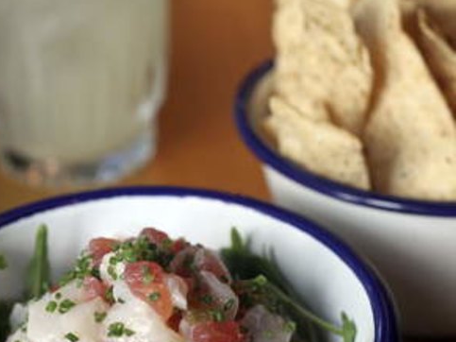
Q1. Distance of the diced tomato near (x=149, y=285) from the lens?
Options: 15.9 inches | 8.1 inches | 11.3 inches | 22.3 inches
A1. 15.9 inches

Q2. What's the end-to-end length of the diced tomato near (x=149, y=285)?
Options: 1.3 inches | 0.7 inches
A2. 0.7 inches

